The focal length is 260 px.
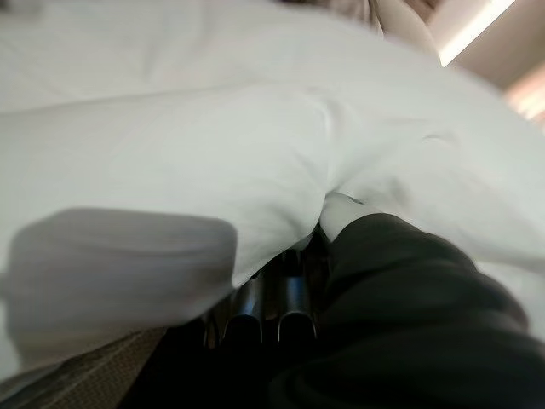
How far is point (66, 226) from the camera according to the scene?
92 mm

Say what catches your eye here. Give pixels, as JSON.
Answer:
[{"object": "duvet", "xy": [214, 144]}]
